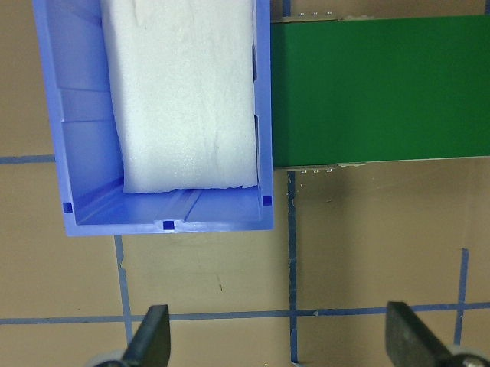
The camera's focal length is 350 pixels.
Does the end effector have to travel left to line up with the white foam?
Yes
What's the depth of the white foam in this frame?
40.7 cm
